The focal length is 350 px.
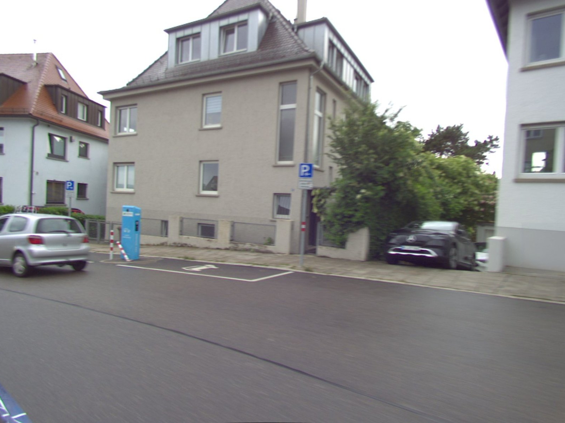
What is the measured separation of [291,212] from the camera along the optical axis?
656 inches

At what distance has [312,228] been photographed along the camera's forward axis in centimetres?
1546

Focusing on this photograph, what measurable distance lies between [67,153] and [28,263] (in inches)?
764

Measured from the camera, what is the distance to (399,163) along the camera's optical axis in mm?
11691

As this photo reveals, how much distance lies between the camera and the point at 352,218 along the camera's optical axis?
1148 centimetres

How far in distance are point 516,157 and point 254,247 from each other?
885 cm

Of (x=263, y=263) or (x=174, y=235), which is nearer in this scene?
(x=263, y=263)

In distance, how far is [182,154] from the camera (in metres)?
16.7

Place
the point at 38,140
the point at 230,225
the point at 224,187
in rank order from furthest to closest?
the point at 38,140 → the point at 224,187 → the point at 230,225

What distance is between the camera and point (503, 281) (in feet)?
27.0

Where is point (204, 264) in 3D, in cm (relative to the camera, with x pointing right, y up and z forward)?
(-250, -165, 1121)

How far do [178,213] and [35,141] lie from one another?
12.1 m

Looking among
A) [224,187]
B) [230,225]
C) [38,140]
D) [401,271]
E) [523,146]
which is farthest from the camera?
[38,140]

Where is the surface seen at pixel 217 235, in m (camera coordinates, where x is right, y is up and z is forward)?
(-2.77, -0.98, 14.86)

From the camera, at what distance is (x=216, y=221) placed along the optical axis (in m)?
15.7

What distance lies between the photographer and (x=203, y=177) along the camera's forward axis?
16392mm

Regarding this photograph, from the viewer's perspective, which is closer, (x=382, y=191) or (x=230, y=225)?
(x=382, y=191)

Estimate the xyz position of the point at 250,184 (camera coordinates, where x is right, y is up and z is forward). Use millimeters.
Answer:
(-1367, 1092, 14846)

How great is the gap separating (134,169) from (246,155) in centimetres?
742

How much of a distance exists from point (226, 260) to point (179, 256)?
195cm

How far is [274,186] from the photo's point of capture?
14281mm

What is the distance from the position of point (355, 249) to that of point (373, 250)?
2.31 feet

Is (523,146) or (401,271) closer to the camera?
(401,271)
